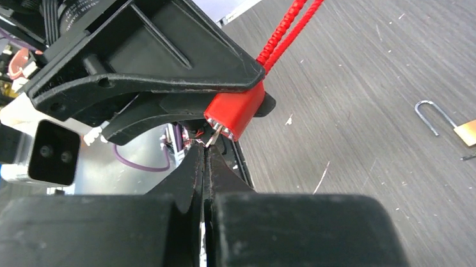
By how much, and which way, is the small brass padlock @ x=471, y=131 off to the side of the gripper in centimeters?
31.6cm right
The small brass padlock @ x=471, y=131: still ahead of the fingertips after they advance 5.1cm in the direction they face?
yep
